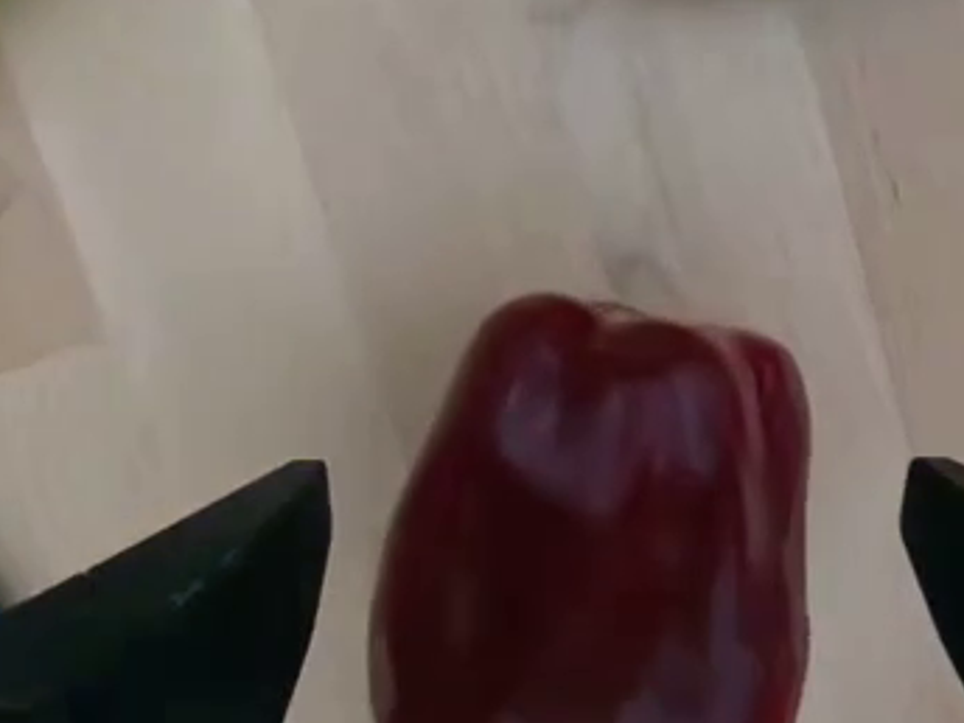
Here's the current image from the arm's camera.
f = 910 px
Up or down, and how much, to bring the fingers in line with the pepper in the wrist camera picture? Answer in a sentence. Go 2.6 centimetres down.
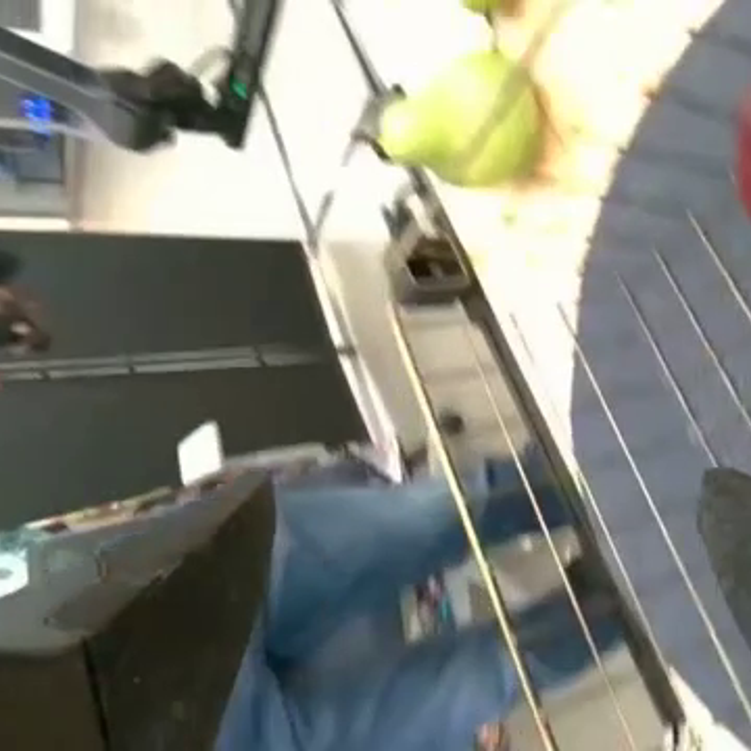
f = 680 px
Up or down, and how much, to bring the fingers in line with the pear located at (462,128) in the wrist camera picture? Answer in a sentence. Go 5.5 centimetres up.
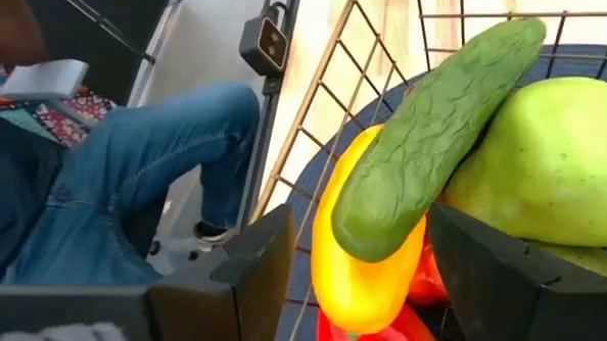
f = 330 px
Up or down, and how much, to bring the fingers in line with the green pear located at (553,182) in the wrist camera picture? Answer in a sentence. Go 0.4 centimetres up.
